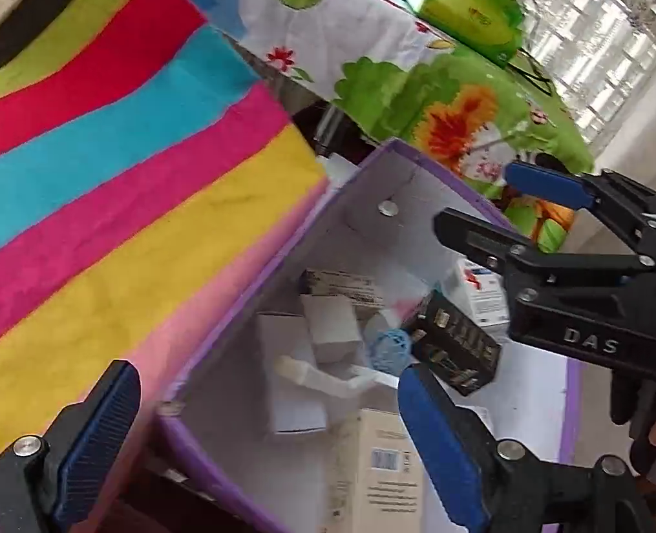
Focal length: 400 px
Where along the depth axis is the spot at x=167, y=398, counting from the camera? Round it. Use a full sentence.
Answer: The range from the camera to the spot at x=167, y=398 is 14 centimetres.
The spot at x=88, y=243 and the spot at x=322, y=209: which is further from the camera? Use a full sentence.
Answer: Of the spot at x=88, y=243 and the spot at x=322, y=209, the one farther from the camera is the spot at x=322, y=209.
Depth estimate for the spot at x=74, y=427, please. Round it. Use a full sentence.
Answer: Relative to the camera, the spot at x=74, y=427 sits at a depth of 7 centimetres.
